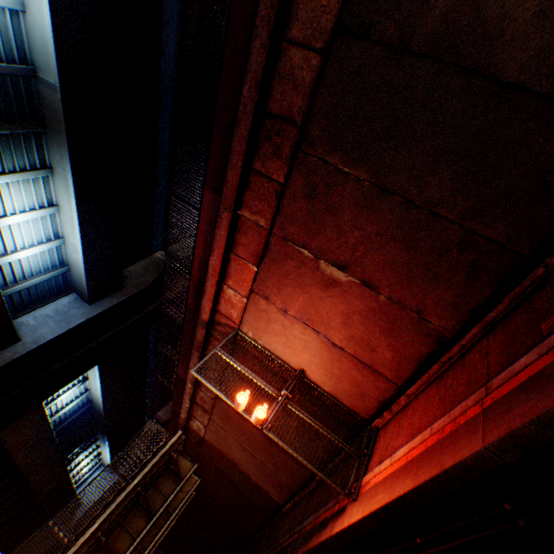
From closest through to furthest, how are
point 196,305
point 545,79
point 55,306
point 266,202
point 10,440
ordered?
1. point 545,79
2. point 266,202
3. point 196,305
4. point 55,306
5. point 10,440

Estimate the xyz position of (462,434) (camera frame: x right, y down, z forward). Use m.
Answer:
(2.70, 2.29, 4.43)

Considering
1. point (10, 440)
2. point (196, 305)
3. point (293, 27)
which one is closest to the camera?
point (293, 27)

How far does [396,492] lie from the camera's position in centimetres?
522

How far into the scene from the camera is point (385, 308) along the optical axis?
6.75 meters

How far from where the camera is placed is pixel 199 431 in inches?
570

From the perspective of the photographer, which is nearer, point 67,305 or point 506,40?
point 506,40

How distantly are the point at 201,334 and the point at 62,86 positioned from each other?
377 inches

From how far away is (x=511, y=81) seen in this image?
4271 mm

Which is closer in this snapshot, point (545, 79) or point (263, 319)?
point (545, 79)

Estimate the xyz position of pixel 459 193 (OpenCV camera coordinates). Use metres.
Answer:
(3.08, -1.41, 5.14)

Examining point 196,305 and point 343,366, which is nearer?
point 343,366

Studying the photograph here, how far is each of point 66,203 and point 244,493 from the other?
52.9 ft

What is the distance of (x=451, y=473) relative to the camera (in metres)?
4.35

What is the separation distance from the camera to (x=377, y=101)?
5146 mm

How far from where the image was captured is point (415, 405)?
6.74m

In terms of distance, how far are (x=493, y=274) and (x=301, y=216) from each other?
3813mm

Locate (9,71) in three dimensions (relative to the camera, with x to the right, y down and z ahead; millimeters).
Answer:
(-8637, -6649, 9401)

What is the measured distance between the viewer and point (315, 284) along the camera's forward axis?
7.42 metres

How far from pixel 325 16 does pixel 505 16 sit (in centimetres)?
257

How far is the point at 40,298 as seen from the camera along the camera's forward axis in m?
15.0

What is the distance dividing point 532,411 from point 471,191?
3.35m

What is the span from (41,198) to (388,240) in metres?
14.3
